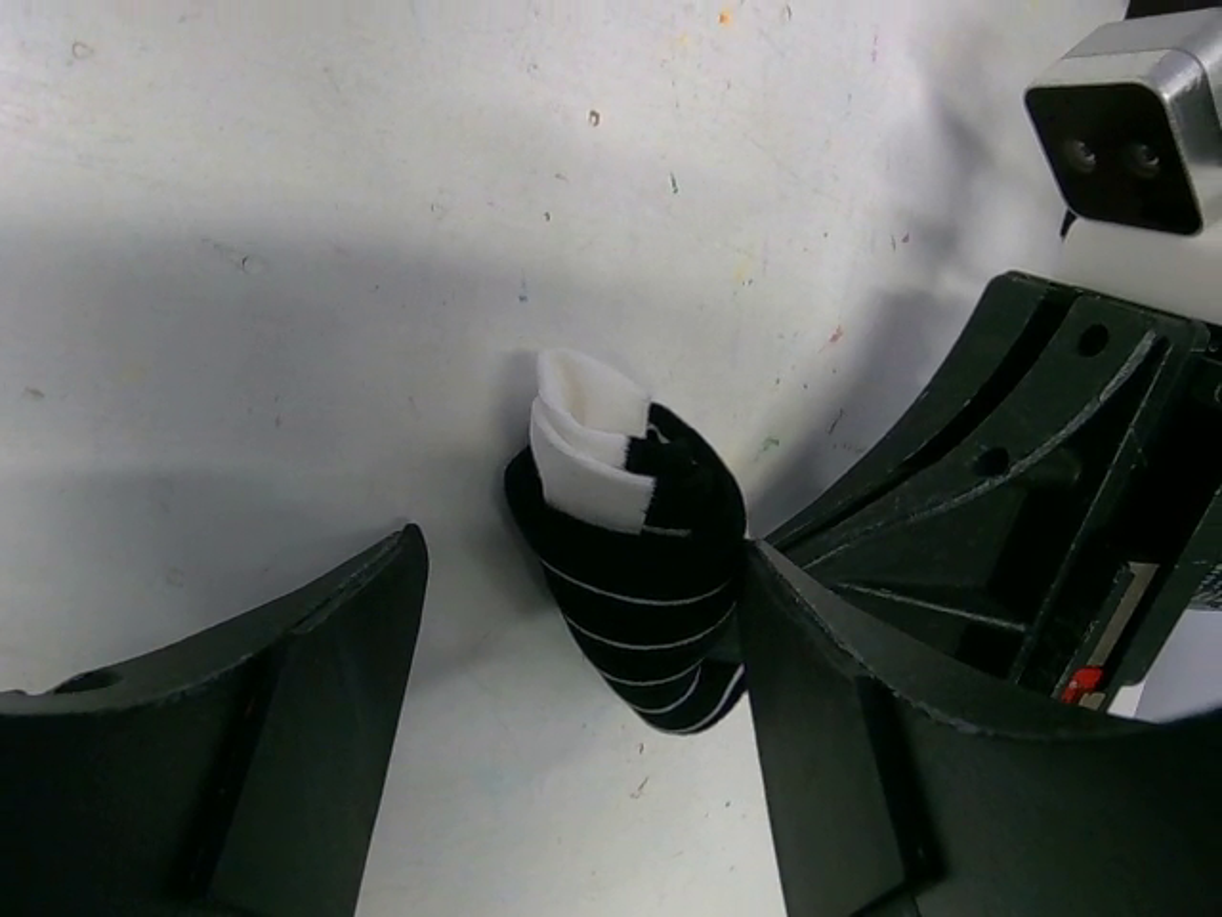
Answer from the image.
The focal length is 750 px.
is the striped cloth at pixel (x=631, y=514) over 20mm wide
Yes
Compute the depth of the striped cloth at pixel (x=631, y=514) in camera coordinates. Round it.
Around 14cm
